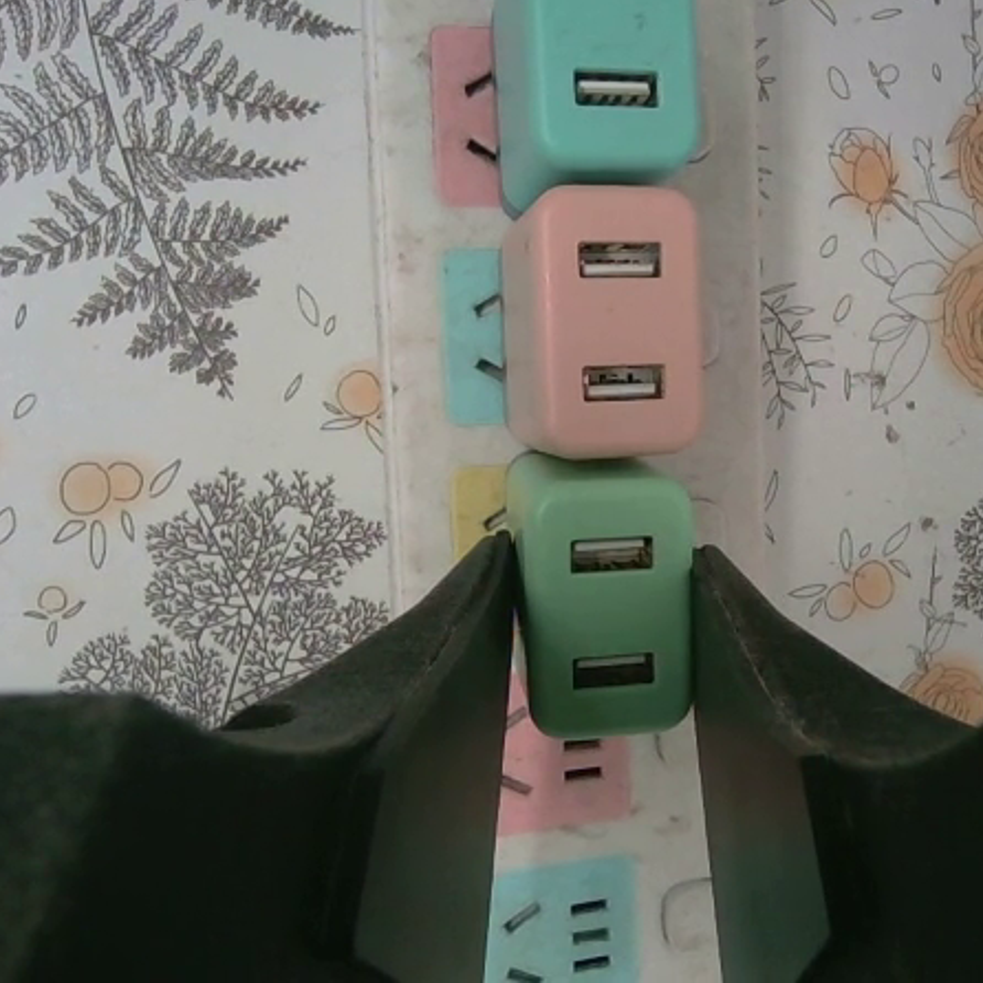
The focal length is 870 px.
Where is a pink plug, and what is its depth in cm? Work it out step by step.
Location: (600, 261)
Opposite edges: (597, 187), (608, 458)
Apparent size = √((608 - 597)² + (458 - 187)²) = 271 px
True size ≈ 3.9 cm
Distance from the camera = focal length · true size / apparent size = 870 · 3.9 / 271 = 12.5 cm
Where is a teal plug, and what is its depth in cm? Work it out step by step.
Location: (600, 530)
Opposite edges: (600, 463), (600, 737)
Apparent size = 737 - 463 = 274 px
True size ≈ 4.1 cm
Distance from the camera = focal length · true size / apparent size = 870 · 4.1 / 274 = 13.0 cm
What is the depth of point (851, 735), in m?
0.069
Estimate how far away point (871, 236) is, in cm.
21.8
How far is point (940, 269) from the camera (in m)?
0.223
